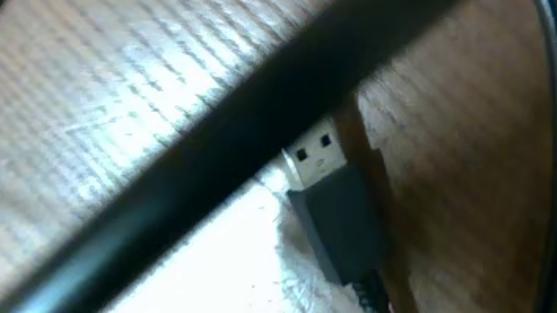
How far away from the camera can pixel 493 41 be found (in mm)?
92

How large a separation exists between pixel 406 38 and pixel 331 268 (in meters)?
0.048

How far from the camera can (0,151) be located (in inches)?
5.41

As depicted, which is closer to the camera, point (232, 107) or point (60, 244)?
point (232, 107)

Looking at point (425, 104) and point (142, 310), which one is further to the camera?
point (142, 310)

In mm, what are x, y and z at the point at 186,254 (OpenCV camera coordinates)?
(-23, 24, 124)

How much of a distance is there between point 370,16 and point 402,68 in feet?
0.037

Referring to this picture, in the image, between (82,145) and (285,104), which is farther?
(82,145)

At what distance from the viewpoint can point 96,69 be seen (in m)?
0.121

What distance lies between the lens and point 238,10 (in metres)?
0.107

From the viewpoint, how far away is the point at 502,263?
0.100 m

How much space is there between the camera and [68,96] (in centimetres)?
12.6

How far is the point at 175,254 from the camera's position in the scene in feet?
0.412

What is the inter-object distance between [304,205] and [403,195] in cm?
2.0

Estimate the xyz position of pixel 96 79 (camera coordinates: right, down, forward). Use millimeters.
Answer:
(-43, -18, 122)

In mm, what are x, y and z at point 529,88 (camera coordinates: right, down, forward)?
(45, -12, 92)

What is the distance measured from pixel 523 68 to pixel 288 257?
61 millimetres

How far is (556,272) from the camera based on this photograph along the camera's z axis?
96 millimetres

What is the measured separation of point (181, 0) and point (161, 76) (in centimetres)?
1.7

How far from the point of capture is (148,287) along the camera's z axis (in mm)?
131

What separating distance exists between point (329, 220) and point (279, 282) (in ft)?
0.080
